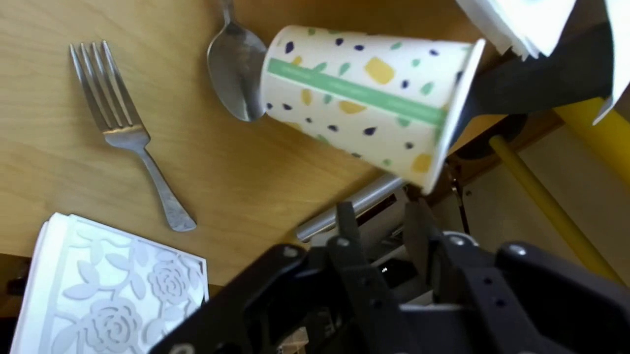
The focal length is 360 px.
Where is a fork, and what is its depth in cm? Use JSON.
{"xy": [121, 127], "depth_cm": 24.2}
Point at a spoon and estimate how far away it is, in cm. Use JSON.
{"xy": [237, 48], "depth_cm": 22.4}
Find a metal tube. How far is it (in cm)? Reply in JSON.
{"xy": [593, 261], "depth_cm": 117.7}
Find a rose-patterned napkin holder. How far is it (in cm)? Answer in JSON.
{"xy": [116, 286], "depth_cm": 31.9}
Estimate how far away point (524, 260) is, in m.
0.11
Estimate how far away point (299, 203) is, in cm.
39.5
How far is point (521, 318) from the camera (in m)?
0.08
